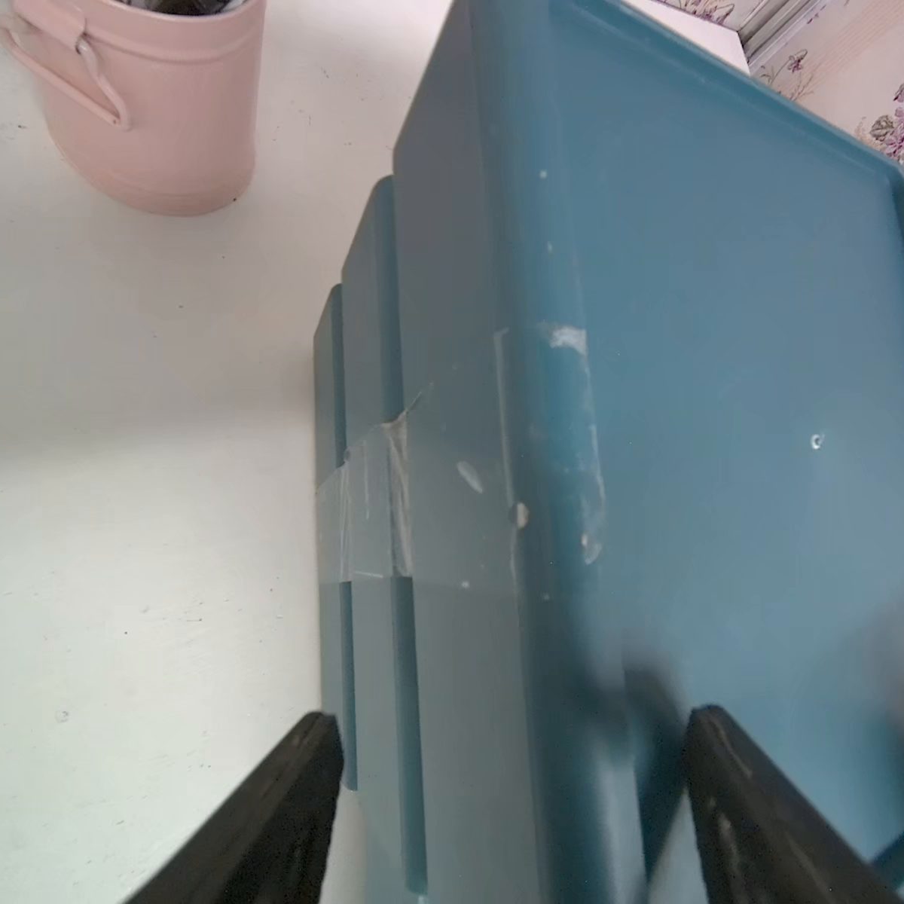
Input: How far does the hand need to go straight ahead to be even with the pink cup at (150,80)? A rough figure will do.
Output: About 17 centimetres
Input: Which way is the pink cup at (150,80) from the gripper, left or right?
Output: Left
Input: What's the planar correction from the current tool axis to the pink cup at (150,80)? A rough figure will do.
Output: Left: 14 centimetres and up: 12 centimetres
